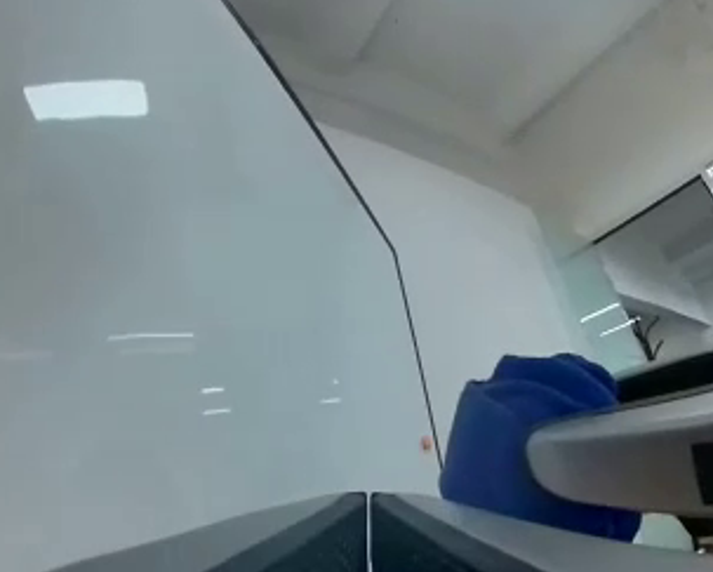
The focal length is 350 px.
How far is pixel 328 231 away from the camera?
1.555 feet

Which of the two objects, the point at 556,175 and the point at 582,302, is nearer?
the point at 582,302

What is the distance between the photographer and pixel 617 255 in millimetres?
2796

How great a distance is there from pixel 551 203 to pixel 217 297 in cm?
298.9

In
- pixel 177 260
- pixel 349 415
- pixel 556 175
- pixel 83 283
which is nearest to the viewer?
pixel 83 283

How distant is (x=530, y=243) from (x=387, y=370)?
1.66 m

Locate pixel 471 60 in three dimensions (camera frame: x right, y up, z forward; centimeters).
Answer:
(75.2, 154.5, 214.3)

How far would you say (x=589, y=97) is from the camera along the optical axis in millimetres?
2321

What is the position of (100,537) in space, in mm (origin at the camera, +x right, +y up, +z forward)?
(-105, -98, 106)

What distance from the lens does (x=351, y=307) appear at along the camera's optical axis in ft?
1.55

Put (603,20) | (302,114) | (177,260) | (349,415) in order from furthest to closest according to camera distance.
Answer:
(603,20) → (302,114) → (349,415) → (177,260)

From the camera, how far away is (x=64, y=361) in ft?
0.40

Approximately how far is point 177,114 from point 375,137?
176.2 cm

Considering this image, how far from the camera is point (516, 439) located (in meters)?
0.11

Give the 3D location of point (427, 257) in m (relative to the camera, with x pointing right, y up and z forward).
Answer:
(0.262, 0.108, 1.308)

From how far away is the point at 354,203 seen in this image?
65.8 cm

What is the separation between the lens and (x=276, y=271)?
1.019 feet

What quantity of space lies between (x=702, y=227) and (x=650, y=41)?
1.98 meters

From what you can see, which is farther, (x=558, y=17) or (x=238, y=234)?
(x=558, y=17)

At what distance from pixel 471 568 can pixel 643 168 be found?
2.97 m

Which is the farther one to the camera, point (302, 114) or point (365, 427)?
point (302, 114)

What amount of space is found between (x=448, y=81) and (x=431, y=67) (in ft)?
0.59

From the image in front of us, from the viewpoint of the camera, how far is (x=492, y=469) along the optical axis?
112 mm
